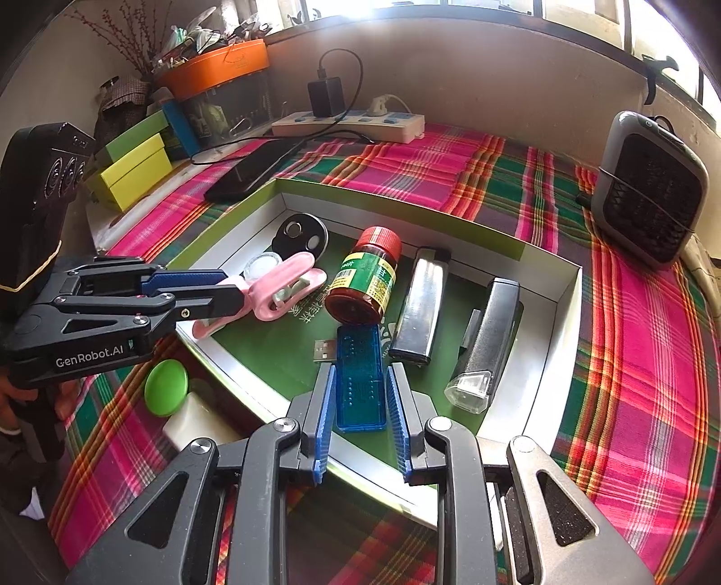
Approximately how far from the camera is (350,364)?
12.9cm

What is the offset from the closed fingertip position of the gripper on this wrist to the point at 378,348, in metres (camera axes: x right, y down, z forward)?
(0.008, -0.014, 0.003)

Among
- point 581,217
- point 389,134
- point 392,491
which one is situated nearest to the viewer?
point 392,491

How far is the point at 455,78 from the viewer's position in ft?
0.978

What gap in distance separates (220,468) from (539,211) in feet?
0.950

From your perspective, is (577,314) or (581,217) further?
(581,217)

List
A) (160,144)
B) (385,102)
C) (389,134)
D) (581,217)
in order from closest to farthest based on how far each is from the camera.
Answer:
(581,217), (389,134), (385,102), (160,144)

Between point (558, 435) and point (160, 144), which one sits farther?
point (160, 144)

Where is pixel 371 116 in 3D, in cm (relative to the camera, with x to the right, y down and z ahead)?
(1.9, -27.4, 34.4)

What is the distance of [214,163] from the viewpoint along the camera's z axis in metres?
0.381

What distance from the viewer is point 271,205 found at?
226mm

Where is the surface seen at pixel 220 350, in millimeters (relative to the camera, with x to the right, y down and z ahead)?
(-86, 30, 156)

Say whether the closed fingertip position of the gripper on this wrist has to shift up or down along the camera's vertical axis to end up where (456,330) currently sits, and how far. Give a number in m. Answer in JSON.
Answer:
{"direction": "up", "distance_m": 0.020}

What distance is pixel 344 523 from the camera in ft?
0.316

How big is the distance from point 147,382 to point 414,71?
50.4 cm

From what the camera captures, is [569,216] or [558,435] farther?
[569,216]

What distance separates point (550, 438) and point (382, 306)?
99mm

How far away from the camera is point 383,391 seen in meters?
0.120

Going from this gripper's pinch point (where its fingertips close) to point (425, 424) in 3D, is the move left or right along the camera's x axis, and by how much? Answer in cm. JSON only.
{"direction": "right", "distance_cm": 2.0}

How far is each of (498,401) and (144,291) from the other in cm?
20.7

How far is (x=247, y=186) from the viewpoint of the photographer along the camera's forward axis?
0.274 meters

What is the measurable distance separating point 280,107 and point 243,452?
66.4cm

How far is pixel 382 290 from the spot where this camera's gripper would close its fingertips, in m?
0.045

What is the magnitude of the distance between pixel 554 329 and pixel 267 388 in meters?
0.168

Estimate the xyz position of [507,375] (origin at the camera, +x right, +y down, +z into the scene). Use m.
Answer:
(0.078, 0.039, 0.128)

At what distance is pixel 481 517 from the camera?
0.042 meters

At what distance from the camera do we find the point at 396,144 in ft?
1.063
